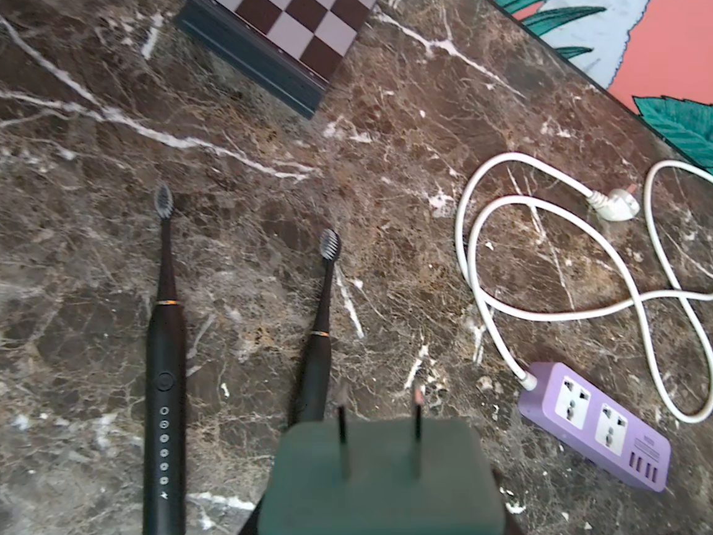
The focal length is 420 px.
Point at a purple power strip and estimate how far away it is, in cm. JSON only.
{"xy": [566, 404], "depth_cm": 36.8}
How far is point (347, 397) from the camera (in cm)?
32.6
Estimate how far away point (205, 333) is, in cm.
29.6
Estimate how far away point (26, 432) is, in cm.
24.9
